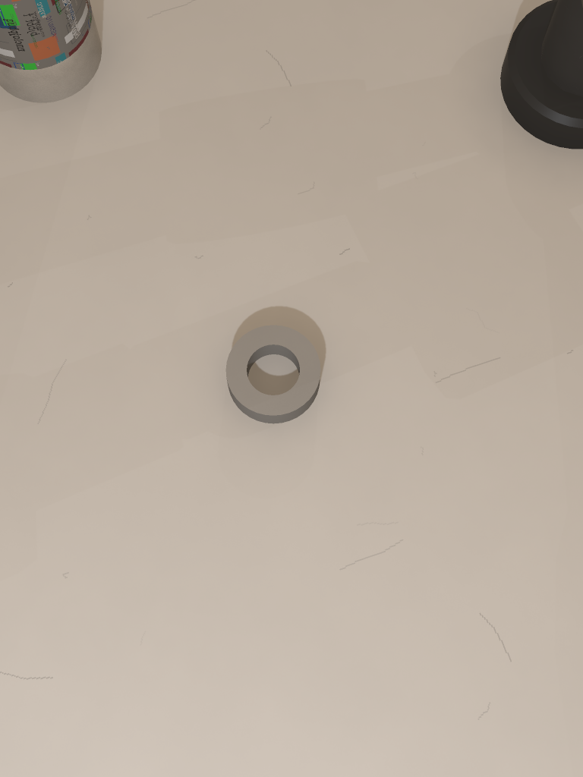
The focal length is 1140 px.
- the roll of tape located at (263, 347)_width: 5.6 cm.
- the roll of tape located at (263, 347) camera range: 69.4 cm.
